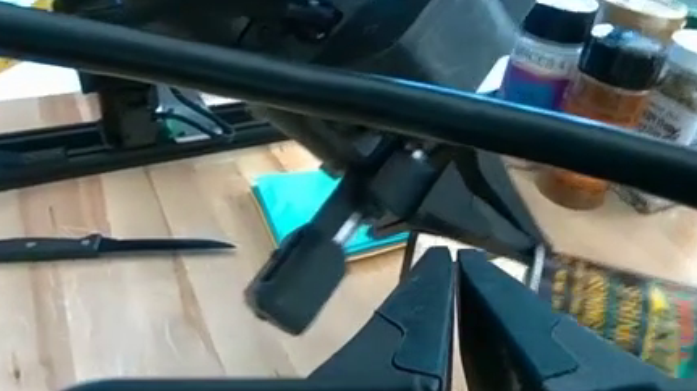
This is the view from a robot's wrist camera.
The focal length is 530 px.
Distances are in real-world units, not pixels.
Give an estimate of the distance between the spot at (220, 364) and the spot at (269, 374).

3.5 cm

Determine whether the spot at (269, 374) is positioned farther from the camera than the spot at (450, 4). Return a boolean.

true

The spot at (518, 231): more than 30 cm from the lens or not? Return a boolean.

false

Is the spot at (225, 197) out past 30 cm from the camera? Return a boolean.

true

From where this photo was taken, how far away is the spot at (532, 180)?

34.2 cm

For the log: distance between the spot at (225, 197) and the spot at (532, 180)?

31.4 cm

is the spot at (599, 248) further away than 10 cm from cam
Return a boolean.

true

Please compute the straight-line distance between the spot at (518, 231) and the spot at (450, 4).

10.9 cm

